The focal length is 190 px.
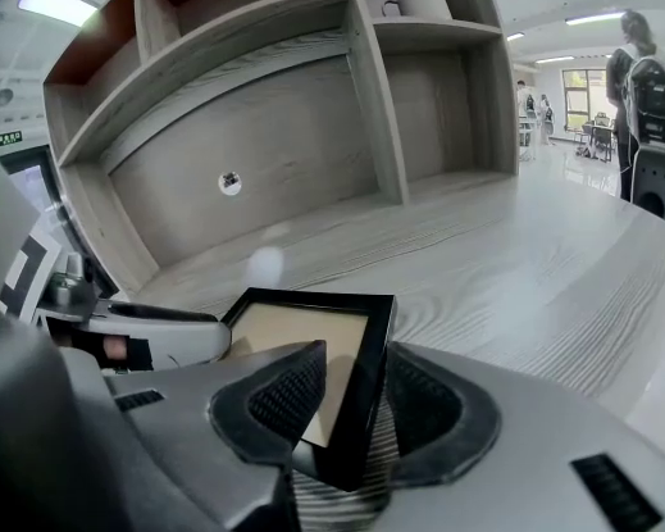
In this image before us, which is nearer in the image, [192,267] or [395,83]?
[395,83]

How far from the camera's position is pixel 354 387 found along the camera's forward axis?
0.353 ft

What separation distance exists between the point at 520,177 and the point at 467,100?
216 millimetres

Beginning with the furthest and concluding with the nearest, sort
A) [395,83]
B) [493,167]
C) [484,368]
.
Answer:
[493,167] → [395,83] → [484,368]

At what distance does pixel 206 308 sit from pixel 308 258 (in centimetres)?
14.3

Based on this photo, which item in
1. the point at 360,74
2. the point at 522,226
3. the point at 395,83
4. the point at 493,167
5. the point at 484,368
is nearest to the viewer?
the point at 484,368

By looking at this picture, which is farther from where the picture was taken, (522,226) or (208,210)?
(208,210)

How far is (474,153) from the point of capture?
1.102ft

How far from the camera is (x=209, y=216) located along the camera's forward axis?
1.296 feet

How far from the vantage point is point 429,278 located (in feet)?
0.485

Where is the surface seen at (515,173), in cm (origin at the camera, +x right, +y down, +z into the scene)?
(35.2, -17.3, 25.1)

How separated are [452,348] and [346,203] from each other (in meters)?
0.329

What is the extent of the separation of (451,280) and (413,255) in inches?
1.94

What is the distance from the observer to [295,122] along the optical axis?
308 millimetres

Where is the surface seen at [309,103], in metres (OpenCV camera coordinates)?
(-0.051, -0.300, 0.290)

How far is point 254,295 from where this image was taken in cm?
17.3

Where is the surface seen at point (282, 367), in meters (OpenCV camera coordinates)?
(-0.023, 0.046, 0.083)

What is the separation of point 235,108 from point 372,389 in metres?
0.457

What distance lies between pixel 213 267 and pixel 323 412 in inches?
12.21

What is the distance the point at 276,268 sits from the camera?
0.246m

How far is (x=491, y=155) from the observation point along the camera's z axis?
0.957 feet

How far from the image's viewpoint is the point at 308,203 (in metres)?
0.398

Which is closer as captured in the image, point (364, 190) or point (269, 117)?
point (269, 117)
